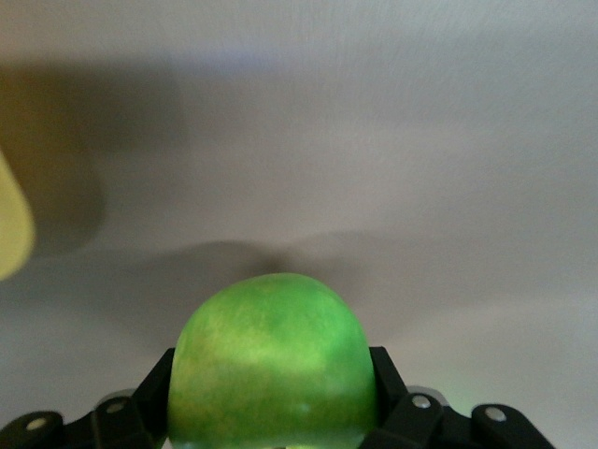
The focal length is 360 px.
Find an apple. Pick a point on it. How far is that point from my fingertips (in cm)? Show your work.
Where the fingertips would meet: pixel (277, 357), depth ≈ 16.4 cm
Apple: pixel (273, 369), depth ≈ 10.9 cm
Ahead = object depth - fingertip depth = 10.9 - 16.4 = -5.5 cm
Right of the fingertips ≈ 0.2 cm
Down from the fingertips ≈ -1.6 cm
Distance = √(ahead² + right² + down²) = √((-5.5)² + 0.2² + (-1.6)²) = 5.7 cm
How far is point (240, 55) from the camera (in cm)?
14.3
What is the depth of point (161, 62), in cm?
14.2
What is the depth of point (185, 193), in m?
0.170
